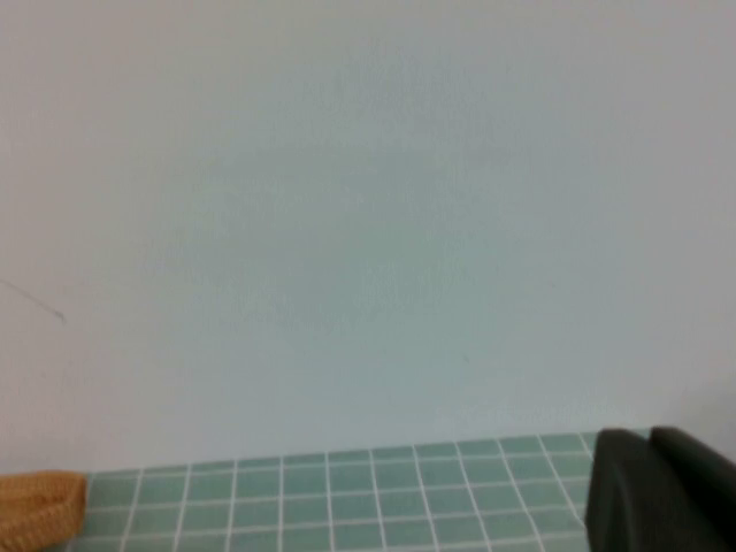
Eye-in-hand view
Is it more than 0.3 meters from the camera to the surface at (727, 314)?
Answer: yes
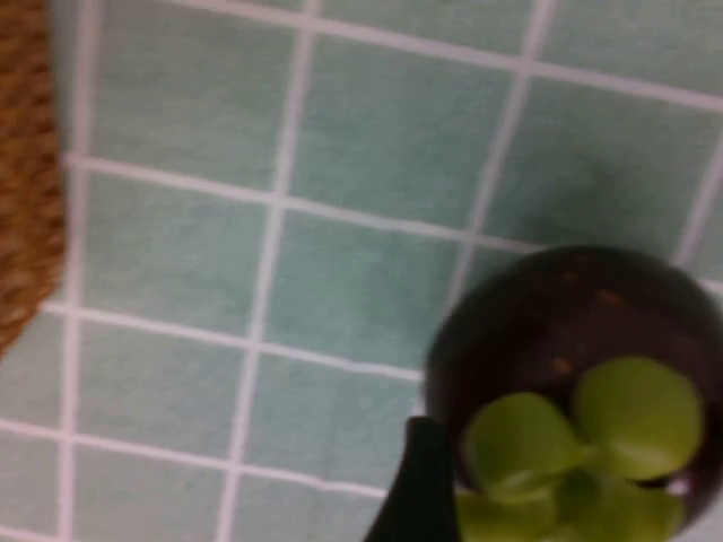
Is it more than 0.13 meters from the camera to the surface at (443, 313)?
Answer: yes
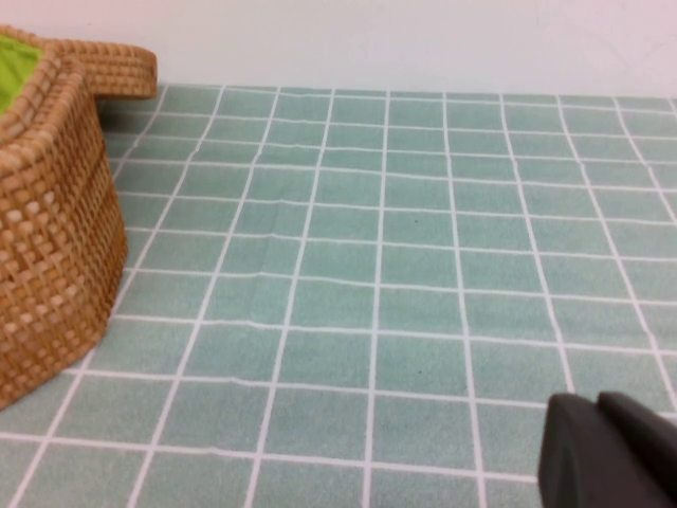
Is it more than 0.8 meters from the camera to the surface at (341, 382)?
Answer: no
